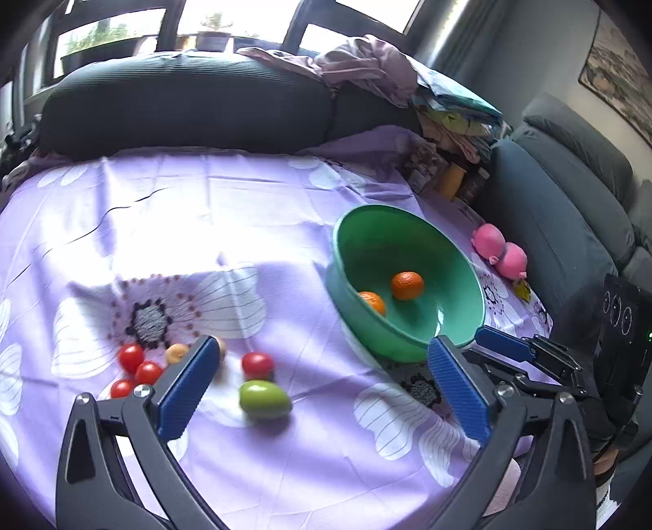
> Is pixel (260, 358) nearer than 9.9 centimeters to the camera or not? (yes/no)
No.
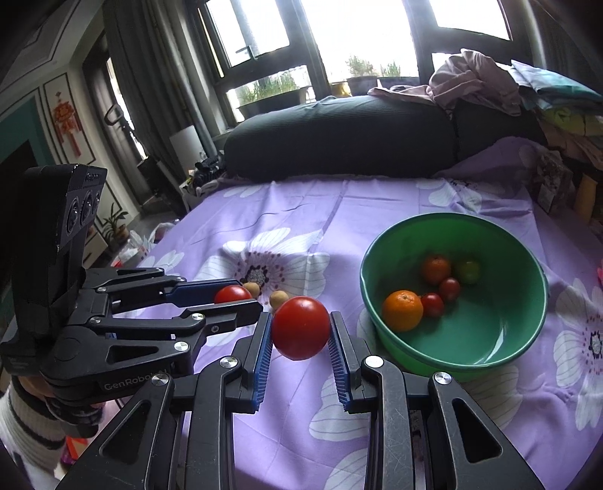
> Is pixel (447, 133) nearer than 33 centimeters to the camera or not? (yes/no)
No.
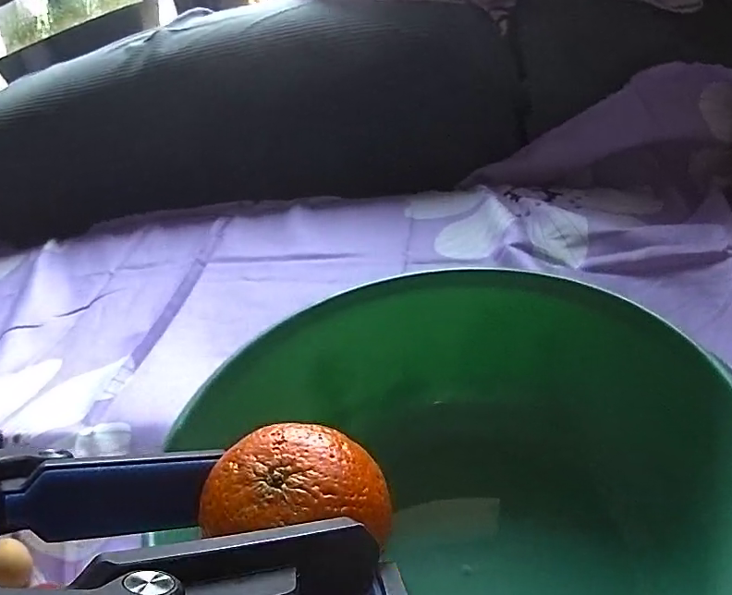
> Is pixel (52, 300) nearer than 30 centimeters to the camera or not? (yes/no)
No.
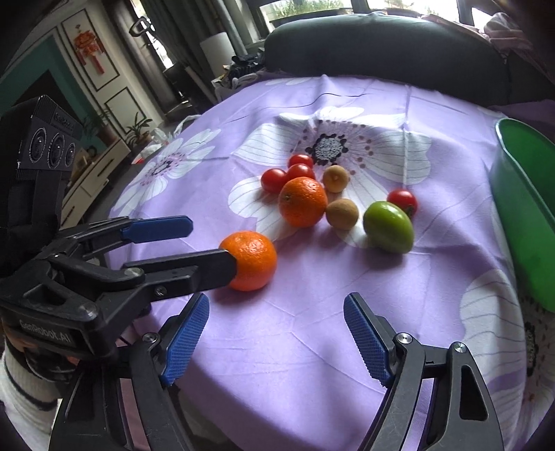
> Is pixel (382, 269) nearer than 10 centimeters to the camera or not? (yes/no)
No.
